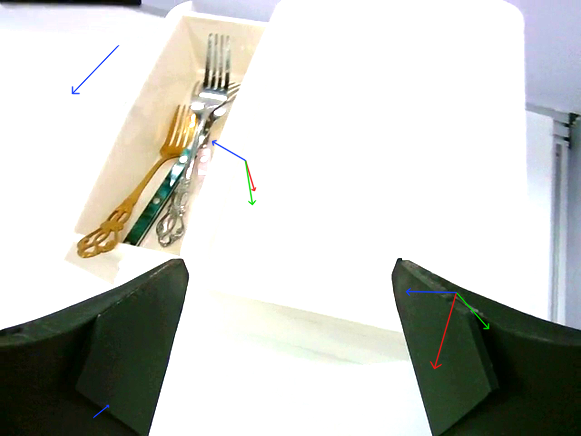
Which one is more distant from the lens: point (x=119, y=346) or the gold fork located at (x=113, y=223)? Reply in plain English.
Of point (x=119, y=346) and the gold fork located at (x=113, y=223), the more remote from the camera is the gold fork located at (x=113, y=223).
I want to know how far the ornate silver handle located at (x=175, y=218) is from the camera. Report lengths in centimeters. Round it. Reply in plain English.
The distance between the lens and the ornate silver handle located at (x=175, y=218) is 32 cm.
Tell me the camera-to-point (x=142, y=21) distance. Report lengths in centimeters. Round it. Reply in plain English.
From where the picture was taken, point (x=142, y=21) is about 64 cm away.
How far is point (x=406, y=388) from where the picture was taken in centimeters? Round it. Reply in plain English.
Measured from the camera, point (x=406, y=388) is 42 cm away.
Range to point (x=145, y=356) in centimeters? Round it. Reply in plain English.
The estimated depth of point (x=145, y=356) from the camera is 11 cm.
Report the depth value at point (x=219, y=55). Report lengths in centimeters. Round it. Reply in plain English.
Looking through the camera, point (x=219, y=55) is about 36 cm away.
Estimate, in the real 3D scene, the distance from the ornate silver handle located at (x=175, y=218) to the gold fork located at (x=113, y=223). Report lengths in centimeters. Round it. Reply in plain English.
As the crow flies, the ornate silver handle located at (x=175, y=218) to the gold fork located at (x=113, y=223) is 6 cm.
